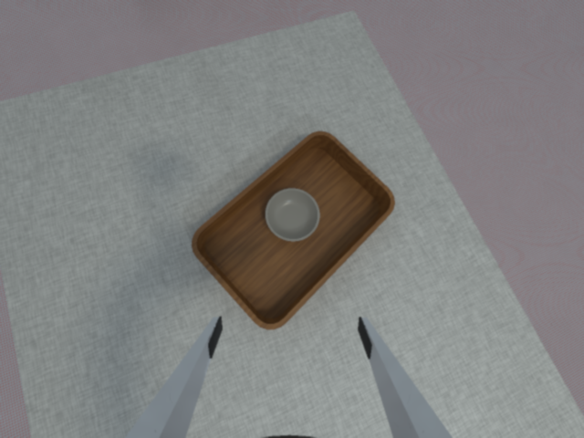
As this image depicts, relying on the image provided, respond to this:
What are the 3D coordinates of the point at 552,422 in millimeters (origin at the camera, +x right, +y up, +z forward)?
(363, -283, 341)

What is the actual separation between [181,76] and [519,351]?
68.7cm

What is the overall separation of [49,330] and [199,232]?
0.234 m

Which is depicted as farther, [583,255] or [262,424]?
[583,255]

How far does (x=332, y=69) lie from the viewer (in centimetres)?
44.6

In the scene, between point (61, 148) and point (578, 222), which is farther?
point (578, 222)

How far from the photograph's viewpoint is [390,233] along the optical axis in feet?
1.262

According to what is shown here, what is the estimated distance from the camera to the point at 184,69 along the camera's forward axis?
423mm

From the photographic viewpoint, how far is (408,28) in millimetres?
1283

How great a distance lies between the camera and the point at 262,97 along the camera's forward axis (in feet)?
1.385

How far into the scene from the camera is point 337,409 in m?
0.325

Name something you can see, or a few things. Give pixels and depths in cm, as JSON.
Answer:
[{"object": "tray", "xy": [292, 264], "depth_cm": 36.0}, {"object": "bowl", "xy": [292, 214], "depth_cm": 37.2}]

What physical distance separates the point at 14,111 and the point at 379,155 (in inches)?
23.09

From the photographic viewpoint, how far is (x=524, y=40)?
52.20 inches

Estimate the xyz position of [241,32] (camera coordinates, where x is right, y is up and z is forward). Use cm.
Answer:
(-24.8, 91.4, 119.7)

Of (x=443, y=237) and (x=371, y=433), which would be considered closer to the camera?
(x=371, y=433)

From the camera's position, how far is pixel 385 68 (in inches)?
17.93

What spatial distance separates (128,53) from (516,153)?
6.139ft
